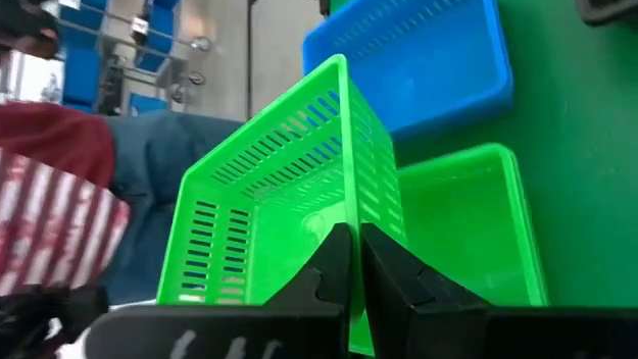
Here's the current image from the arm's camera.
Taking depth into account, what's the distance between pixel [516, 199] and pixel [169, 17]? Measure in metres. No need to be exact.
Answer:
3.55 metres or so.
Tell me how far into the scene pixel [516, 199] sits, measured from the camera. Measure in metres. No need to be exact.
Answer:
Maybe 0.16 metres.
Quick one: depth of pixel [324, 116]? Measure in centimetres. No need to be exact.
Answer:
It's roughly 18 centimetres from the lens.
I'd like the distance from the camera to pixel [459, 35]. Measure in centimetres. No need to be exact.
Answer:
Estimated at 25 centimetres.
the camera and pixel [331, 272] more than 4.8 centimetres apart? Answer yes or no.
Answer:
yes
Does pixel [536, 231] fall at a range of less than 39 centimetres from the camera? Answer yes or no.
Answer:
yes
